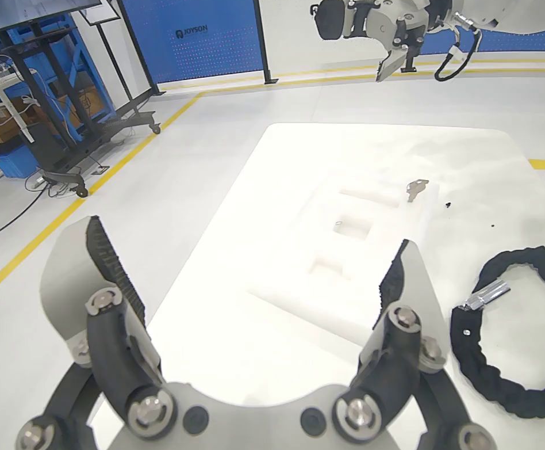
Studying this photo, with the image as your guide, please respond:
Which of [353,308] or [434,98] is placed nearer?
[353,308]

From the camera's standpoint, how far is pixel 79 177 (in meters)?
1.778

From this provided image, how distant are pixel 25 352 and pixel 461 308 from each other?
4.738ft

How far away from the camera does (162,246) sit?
135.0cm

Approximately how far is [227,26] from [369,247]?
3.256m

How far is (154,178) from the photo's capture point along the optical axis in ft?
6.187

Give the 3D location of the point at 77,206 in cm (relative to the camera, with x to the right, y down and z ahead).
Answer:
(-130.9, -12.3, 174.7)

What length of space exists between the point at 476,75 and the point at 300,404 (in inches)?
130.21

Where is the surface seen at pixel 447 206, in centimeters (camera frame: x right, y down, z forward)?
(30.8, -3.2, 49.2)

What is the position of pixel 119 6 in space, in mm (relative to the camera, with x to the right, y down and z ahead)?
(-1619, -2328, 2708)

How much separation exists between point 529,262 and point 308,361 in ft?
1.092

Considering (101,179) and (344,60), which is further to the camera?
(344,60)

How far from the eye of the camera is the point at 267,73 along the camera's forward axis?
3.032 m

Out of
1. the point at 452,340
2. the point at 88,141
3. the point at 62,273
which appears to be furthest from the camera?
the point at 88,141

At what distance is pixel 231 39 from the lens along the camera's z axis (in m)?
2.892

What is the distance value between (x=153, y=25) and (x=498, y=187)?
3.664m

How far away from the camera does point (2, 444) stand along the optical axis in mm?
746

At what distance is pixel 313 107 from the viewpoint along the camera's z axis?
2.402 meters

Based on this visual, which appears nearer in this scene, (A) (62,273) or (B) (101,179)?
(A) (62,273)

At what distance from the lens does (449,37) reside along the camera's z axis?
2.572 metres

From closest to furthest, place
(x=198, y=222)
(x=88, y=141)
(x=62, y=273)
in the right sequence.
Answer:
(x=62, y=273) < (x=198, y=222) < (x=88, y=141)

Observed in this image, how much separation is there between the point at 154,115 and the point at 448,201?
3.097m

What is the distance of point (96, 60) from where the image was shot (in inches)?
103.89
